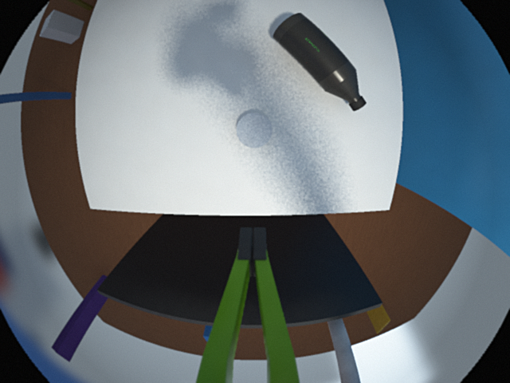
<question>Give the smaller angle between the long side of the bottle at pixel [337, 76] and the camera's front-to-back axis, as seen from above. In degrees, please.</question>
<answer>44 degrees</answer>
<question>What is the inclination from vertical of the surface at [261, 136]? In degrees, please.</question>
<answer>90 degrees</answer>
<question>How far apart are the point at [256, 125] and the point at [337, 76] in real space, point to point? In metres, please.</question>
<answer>0.151 meters</answer>
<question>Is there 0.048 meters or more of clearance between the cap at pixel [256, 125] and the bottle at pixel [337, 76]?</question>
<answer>yes</answer>
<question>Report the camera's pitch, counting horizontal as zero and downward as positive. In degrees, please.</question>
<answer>70 degrees</answer>
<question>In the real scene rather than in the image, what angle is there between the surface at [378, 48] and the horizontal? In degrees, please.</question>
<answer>0 degrees</answer>
